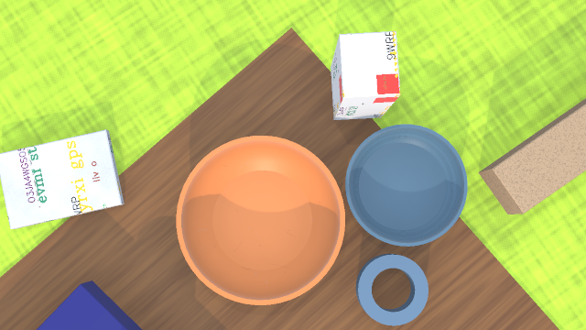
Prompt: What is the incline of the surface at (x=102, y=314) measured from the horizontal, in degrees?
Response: 1°

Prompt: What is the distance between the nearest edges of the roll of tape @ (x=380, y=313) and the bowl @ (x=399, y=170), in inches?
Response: 0.3 inches

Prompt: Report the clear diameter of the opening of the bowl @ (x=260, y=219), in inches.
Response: 4.5 inches

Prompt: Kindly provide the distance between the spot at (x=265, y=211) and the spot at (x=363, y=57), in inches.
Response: 6.0 inches

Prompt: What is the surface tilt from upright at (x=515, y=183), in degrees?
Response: 90°

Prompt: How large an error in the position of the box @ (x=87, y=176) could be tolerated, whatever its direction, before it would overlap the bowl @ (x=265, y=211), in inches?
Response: 2.0 inches

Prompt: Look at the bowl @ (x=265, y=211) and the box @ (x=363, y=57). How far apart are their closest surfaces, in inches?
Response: 1.3 inches

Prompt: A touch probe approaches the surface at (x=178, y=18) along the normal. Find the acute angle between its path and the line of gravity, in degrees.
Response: 0°

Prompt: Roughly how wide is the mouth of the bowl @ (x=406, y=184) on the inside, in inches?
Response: 3.3 inches

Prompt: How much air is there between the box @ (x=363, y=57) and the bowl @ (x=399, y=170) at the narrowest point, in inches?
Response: 0.4 inches

